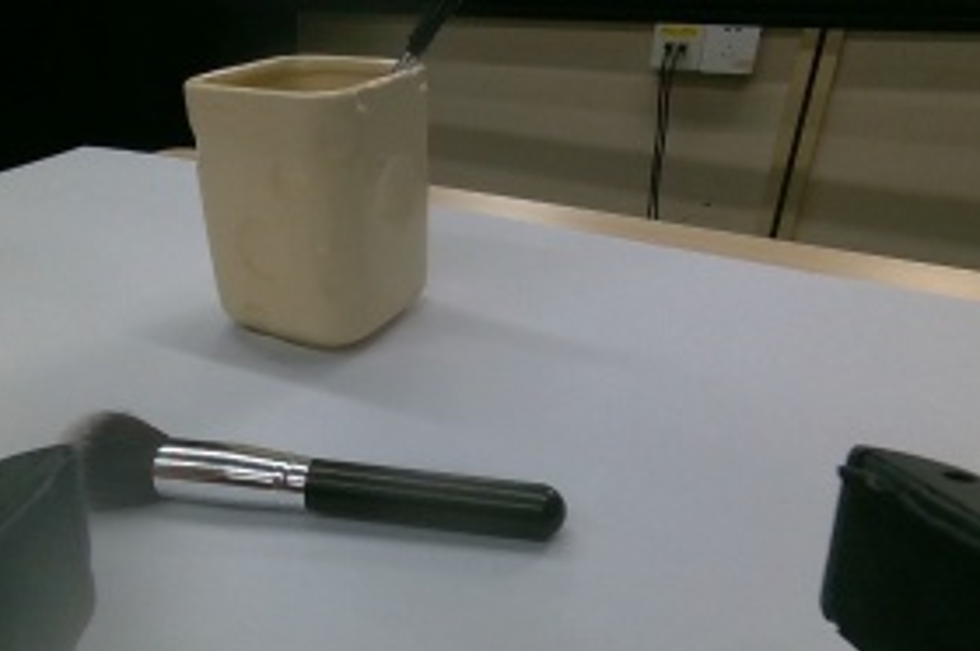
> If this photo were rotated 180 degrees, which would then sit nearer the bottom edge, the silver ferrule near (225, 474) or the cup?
the cup
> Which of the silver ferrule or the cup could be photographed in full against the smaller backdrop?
the silver ferrule
